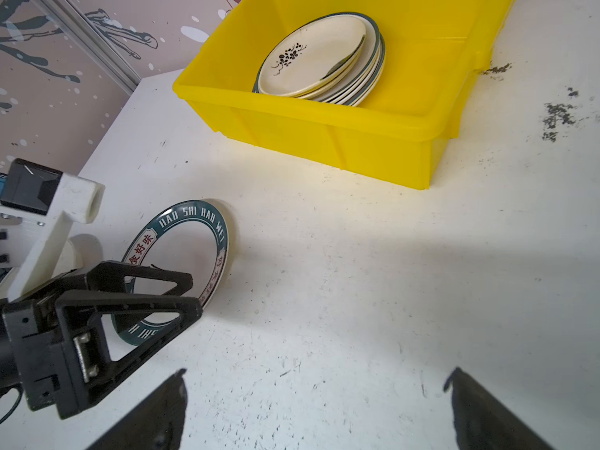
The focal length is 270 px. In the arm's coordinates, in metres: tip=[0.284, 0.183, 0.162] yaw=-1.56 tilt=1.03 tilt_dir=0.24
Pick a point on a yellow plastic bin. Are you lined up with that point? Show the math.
Yellow plastic bin: pixel (385, 139)
Where the gripper would land, going straight down: (384, 392)
Error right in the image ≈ 0.037 m
Error up in the image ≈ 0.177 m
Image right, in the arm's axes = (cos(yaw), sin(yaw)) = (cos(-1.56), sin(-1.56)) = (0.011, -1.000)
Image up, in the arm's axes = (-sin(yaw), cos(yaw)) = (1.000, 0.011)
Move = error right · image right + error up · image up = 0.037 · (0.011, -1.000) + 0.177 · (1.000, 0.011) = (0.177, -0.035) m
Target = tip + move = (0.284, 0.183) + (0.177, -0.035) = (0.461, 0.148) m
Distance to move = √(0.177² + (-0.035)²) = 0.180 m
Lined up (within 0.02 m)? 0.180 ≥ 0.02, so no
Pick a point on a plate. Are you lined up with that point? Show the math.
Plate: pixel (311, 56)
Where the gripper would land, going straight down: (384, 392)
Error right in the image ≈ -0.043 m
Error up in the image ≈ 0.389 m
Image right, in the arm's axes = (cos(yaw), sin(yaw)) = (cos(-1.56), sin(-1.56)) = (0.011, -1.000)
Image up, in the arm's axes = (-sin(yaw), cos(yaw)) = (1.000, 0.011)
Move = error right · image right + error up · image up = -0.043 · (0.011, -1.000) + 0.389 · (1.000, 0.011) = (0.389, 0.047) m
Target = tip + move = (0.284, 0.183) + (0.389, 0.047) = (0.673, 0.230) m
Distance to move = √(0.389² + 0.047²) = 0.392 m
Lined up (within 0.02 m)? 0.392 ≥ 0.02, so no
